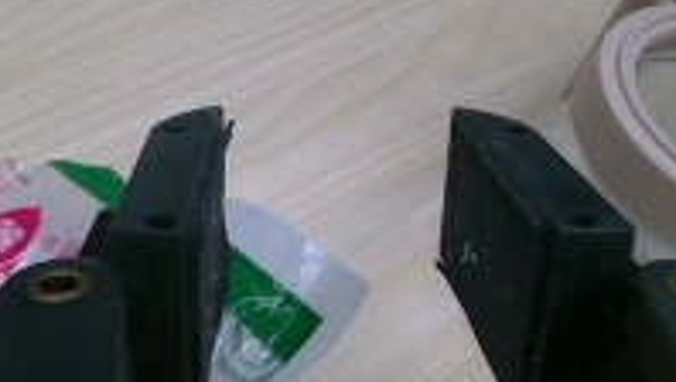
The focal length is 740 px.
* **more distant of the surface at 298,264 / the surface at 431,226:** the surface at 431,226
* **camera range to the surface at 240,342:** 5.8 inches
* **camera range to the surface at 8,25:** 11.0 inches
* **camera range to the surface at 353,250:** 9.7 inches
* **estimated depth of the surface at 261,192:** 10.0 inches
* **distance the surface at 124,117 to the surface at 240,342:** 5.5 inches
